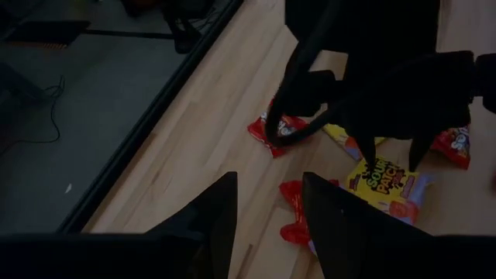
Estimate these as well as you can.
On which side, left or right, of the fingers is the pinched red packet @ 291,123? Pretty sure it's right.
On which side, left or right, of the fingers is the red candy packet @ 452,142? Pretty sure it's right.
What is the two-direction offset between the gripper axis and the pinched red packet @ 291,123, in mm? Go 46 millimetres right and 37 millimetres down.
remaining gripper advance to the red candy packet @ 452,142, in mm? I'd say 152 millimetres.
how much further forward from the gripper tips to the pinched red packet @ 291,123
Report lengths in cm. 23.1 centimetres.
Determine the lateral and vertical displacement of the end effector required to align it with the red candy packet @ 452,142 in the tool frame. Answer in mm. The gripper should go 204 millimetres right and 35 millimetres down.
